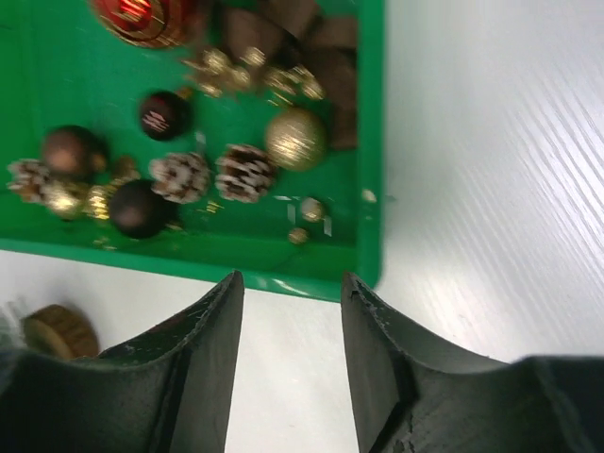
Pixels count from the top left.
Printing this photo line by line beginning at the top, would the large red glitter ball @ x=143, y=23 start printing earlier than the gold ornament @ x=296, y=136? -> Yes.
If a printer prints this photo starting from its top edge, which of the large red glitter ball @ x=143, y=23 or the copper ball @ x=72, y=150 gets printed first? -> The large red glitter ball.
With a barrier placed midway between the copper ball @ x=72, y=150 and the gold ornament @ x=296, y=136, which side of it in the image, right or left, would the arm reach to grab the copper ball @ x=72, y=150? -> Left.
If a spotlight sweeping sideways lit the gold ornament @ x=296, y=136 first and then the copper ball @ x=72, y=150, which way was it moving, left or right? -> Left.
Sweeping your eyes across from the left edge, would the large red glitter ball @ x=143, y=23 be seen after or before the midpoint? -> Before.
